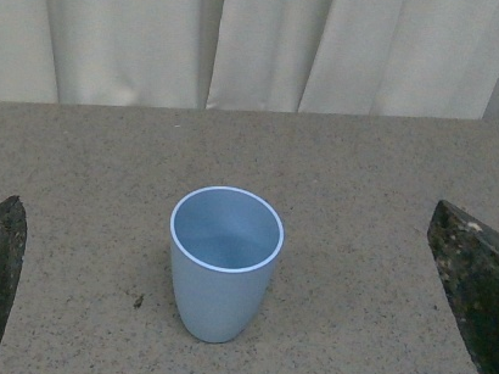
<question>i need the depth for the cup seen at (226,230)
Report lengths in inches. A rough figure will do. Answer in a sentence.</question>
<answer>The cup seen at (226,230) lies at roughly 15in from the camera.</answer>
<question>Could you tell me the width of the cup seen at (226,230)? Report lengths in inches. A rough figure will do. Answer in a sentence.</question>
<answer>The estimated width of the cup seen at (226,230) is 3in.</answer>
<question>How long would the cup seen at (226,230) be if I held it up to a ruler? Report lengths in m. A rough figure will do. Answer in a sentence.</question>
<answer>The longest visible dimension of the cup seen at (226,230) is 0.11m.</answer>
